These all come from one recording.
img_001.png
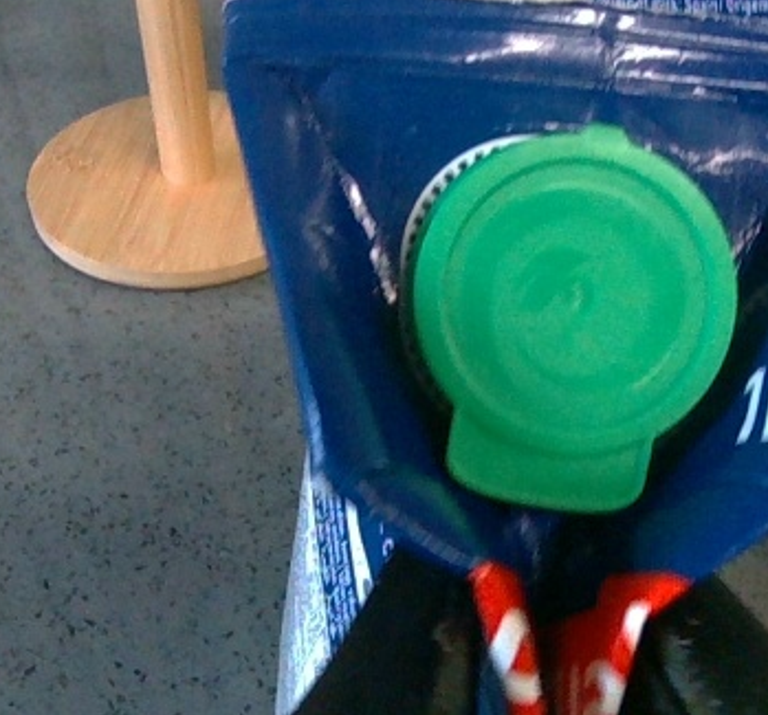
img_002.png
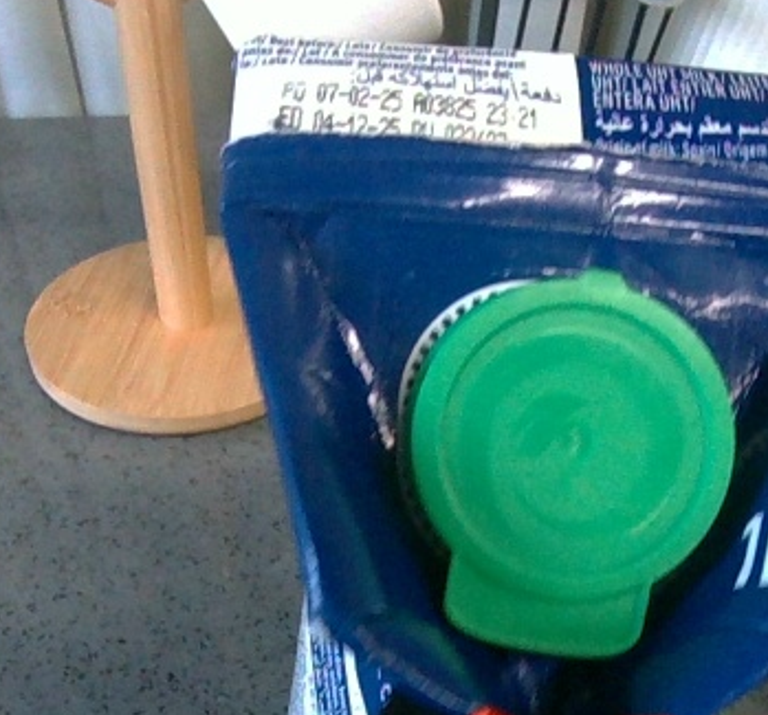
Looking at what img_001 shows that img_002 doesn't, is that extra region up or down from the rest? down
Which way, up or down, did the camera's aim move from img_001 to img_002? up
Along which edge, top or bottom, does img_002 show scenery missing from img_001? top
